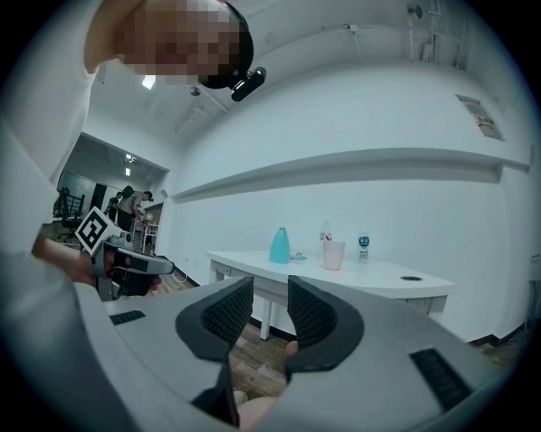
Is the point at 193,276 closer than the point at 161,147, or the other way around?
the point at 193,276

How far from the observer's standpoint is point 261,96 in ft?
4.83

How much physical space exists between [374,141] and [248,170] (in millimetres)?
1076

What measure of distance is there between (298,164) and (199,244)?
1.63m

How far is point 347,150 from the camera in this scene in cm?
74.1

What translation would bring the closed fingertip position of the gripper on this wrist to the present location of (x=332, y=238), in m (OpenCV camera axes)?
(0.441, 0.119, 0.713)

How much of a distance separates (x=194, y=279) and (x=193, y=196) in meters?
1.37

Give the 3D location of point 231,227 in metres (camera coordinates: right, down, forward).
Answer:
(-0.423, 0.152, 1.362)

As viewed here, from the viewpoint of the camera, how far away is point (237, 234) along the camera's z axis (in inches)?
50.77

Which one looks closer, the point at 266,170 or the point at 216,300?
the point at 216,300

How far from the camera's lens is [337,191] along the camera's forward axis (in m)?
0.87

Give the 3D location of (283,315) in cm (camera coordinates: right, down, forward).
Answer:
(11.0, 81.3, 84.6)

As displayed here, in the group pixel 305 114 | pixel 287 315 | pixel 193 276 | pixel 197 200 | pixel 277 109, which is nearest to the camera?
pixel 287 315

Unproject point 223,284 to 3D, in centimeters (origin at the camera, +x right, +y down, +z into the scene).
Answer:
(-3.5, 5.3, 8.5)

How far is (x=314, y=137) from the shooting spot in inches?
35.26

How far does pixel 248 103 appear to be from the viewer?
161.4cm

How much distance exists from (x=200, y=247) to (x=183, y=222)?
841 millimetres

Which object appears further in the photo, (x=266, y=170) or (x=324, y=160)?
(x=266, y=170)

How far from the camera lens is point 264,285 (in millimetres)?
367

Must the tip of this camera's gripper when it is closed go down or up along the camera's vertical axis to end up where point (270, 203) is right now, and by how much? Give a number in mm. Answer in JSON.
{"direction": "up", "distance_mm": 143}

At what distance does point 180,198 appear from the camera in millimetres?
2383

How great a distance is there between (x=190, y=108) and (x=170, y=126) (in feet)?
2.61

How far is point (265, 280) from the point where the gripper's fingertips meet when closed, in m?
0.30

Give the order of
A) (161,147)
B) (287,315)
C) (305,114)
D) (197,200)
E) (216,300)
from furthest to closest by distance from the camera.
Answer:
1. (161,147)
2. (197,200)
3. (305,114)
4. (287,315)
5. (216,300)

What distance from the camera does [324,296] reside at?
6.8 centimetres

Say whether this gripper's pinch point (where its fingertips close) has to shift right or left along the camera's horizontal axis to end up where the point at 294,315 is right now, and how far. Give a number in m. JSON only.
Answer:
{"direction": "right", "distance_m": 0.028}

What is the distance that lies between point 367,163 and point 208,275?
1992 mm
